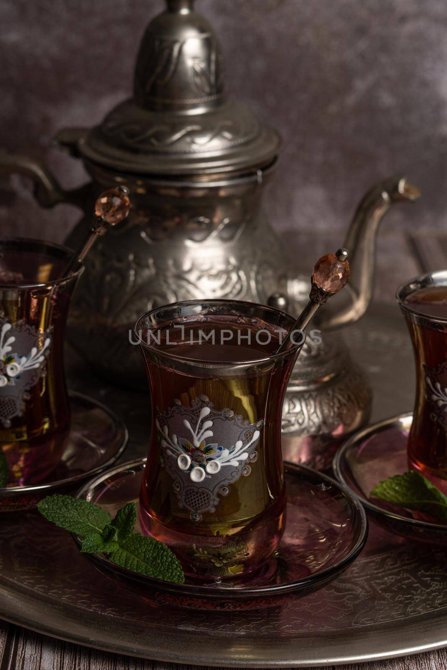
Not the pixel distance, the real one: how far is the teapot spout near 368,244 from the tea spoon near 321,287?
19 cm.
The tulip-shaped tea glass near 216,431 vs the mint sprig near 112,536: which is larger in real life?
The tulip-shaped tea glass.
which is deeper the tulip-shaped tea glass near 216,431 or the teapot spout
The teapot spout.
